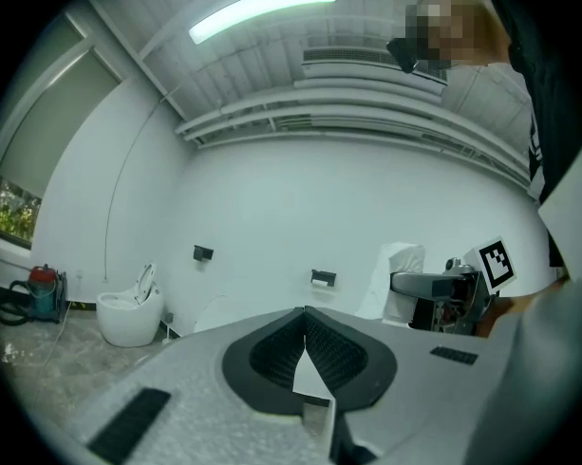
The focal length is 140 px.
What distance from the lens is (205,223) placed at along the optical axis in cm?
143.2

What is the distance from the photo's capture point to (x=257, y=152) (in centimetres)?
156.4

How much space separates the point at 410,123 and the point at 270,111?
1420 mm

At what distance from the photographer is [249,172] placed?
149.6 centimetres

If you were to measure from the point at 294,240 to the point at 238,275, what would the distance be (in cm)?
57.5

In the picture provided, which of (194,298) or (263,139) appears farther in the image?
(263,139)

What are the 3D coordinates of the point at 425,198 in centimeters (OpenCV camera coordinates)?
(119.8, -31.1, 97.4)

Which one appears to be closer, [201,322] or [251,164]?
[201,322]

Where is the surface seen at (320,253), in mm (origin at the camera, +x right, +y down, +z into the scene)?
(226, 165, 1080)

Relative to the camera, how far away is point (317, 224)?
1.152 meters

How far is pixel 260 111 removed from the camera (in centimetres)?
125.1

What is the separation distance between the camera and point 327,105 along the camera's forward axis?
1.070 metres

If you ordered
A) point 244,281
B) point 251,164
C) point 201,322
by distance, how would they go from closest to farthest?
point 201,322, point 244,281, point 251,164

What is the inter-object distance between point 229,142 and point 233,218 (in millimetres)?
1247

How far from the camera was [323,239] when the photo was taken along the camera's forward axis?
110.5cm

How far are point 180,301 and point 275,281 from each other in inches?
44.52

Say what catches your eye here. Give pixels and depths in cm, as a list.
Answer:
- holder (323, 279): 99.0 cm

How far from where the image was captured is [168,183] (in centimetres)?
163.2
